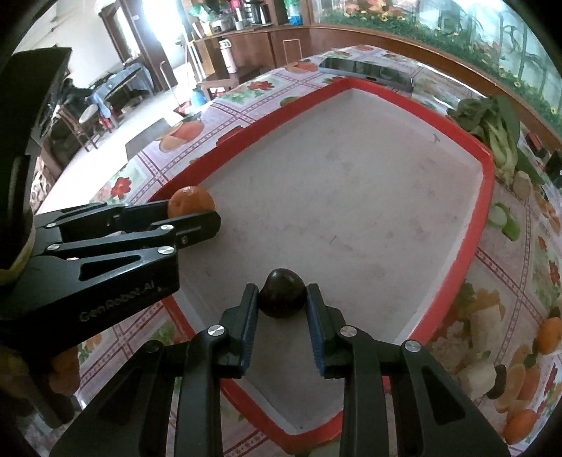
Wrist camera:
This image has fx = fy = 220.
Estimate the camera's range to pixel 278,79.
28.1 cm
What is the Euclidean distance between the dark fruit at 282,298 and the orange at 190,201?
8.7 cm
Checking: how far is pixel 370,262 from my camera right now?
13.4 cm
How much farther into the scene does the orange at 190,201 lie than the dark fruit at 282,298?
2.6 cm
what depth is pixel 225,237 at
15.8 cm
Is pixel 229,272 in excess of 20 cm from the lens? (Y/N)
N
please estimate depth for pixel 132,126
209.5 cm
